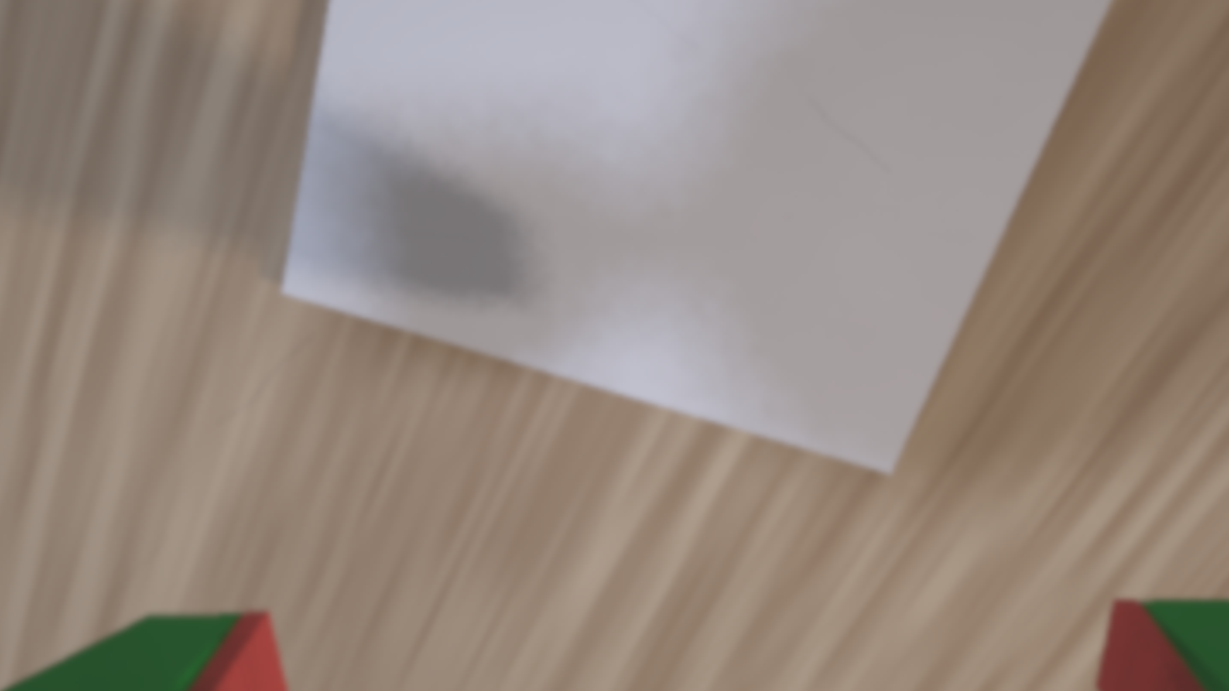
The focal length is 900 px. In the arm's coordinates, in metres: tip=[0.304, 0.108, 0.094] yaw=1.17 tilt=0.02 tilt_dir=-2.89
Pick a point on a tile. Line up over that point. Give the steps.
Tile: pixel (710, 39)
Going straight down, the gripper lands at: (694, 415)
Gap right in the picture ~ 0.002 m
Gap up in the picture ~ 0.052 m
Picture right, in the arm's axes = (cos(yaw), sin(yaw)) = (cos(1.17), sin(1.17)) = (0.390, 0.921)
Picture up, in the arm's axes = (-sin(yaw), cos(yaw)) = (-0.921, 0.390)
Move = gap right * picture right + gap up * picture up = 0.002 * (0.390, 0.921) + 0.052 * (-0.921, 0.390) = (-0.047, 0.022) m
Target = tip + move = (0.304, 0.108) + (-0.047, 0.022) = (0.257, 0.130) m
Length of the move = sqrt((-0.047)**2 + 0.022**2) = 0.052 m
Lined up to begin with (within 0.02 m)? 0.052 >= 0.02, so no
